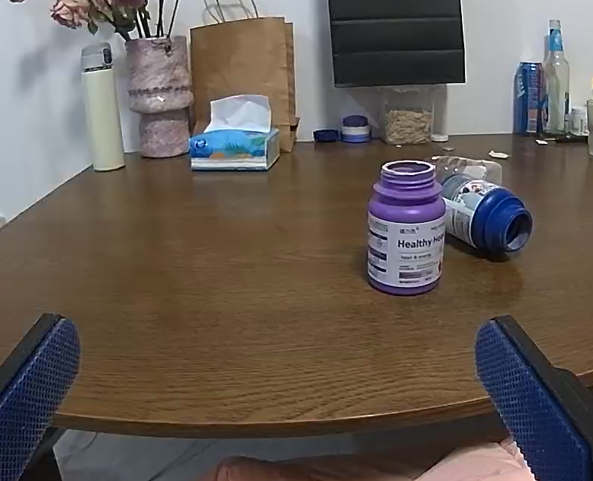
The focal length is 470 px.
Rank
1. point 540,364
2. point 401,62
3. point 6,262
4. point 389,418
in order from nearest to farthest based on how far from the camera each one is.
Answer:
1. point 540,364
2. point 389,418
3. point 6,262
4. point 401,62

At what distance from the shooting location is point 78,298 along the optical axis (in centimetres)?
37.9

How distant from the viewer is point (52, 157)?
99.0cm

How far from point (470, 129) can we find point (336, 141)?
0.31m

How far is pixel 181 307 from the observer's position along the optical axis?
1.205 ft

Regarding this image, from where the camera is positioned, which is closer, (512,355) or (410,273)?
(512,355)

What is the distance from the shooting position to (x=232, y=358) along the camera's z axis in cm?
30.5

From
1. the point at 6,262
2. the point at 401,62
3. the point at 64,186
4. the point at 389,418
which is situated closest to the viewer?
the point at 389,418

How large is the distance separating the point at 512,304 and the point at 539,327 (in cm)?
3.6

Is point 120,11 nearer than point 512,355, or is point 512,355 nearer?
point 512,355

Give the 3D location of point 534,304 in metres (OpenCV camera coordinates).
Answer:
(0.187, 0.055, 0.336)

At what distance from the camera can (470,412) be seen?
0.26 m

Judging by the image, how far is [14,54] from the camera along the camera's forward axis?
0.89 m

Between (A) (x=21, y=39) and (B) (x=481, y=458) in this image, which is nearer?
(B) (x=481, y=458)

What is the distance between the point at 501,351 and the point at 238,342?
9.63 inches

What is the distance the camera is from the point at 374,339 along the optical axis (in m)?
0.32

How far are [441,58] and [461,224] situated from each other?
49.6 cm

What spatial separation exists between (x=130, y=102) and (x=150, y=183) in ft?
0.77

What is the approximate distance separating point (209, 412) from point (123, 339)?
0.10 m

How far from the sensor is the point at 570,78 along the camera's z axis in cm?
93.4

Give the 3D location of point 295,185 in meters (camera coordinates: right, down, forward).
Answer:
(-0.002, -0.079, 0.674)

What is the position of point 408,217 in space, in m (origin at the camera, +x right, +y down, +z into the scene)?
(0.083, -0.016, 0.344)

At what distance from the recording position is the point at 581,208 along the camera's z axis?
515 millimetres
